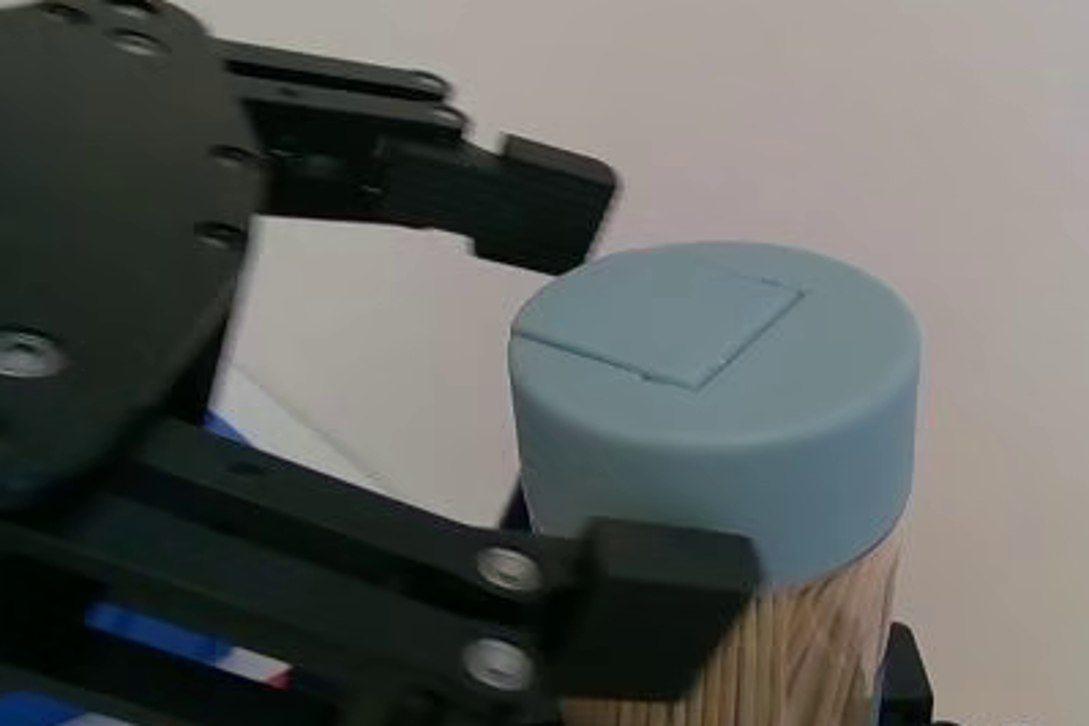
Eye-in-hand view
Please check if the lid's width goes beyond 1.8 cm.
yes
